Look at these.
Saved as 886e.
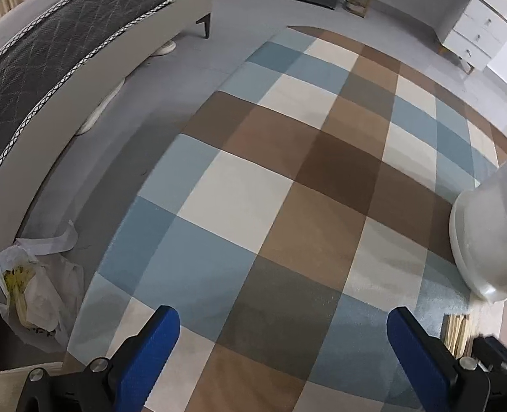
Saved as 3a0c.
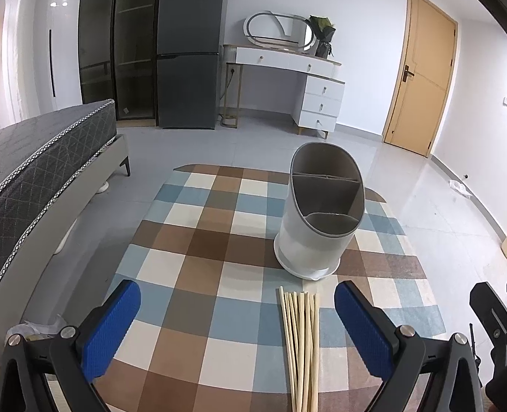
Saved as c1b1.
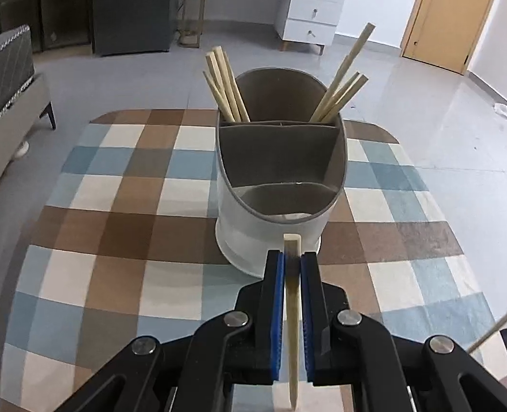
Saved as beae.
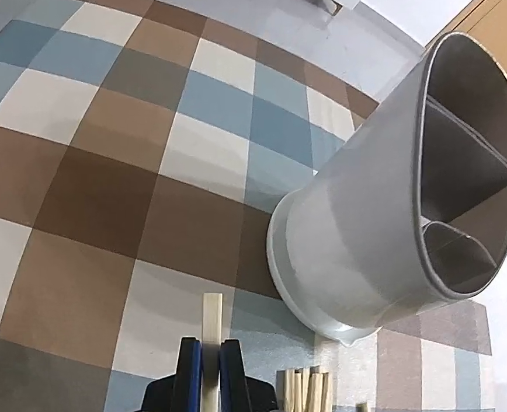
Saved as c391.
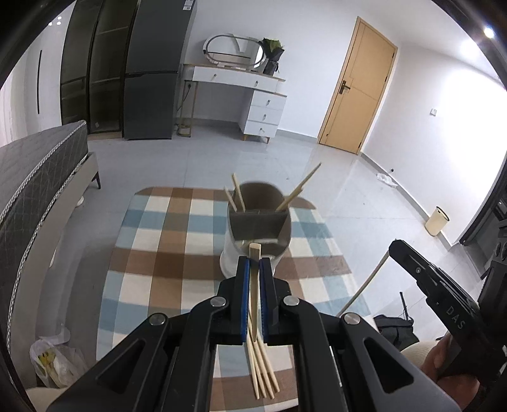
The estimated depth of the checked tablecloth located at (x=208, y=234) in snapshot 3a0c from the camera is 38.8cm.
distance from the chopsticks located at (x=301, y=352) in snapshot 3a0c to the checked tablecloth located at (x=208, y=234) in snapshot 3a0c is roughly 24.6cm
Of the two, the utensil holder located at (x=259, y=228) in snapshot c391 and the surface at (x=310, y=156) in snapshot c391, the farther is the surface at (x=310, y=156) in snapshot c391.
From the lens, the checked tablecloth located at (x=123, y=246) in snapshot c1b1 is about 31.2cm away.
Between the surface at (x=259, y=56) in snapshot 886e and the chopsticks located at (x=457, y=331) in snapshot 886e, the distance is 34.2cm.
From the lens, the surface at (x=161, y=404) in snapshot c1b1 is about 6.1cm away.
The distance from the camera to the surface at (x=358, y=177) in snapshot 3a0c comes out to 30.2cm.
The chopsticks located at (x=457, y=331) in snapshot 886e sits 14.2cm from the camera.
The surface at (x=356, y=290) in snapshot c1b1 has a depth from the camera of 30.3cm.
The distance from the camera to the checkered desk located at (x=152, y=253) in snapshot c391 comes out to 37.4cm.
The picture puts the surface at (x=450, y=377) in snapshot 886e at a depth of 4.7cm.
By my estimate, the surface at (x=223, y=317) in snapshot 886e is 14.8cm from the camera.
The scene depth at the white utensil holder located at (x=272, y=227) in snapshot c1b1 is 23.2cm.
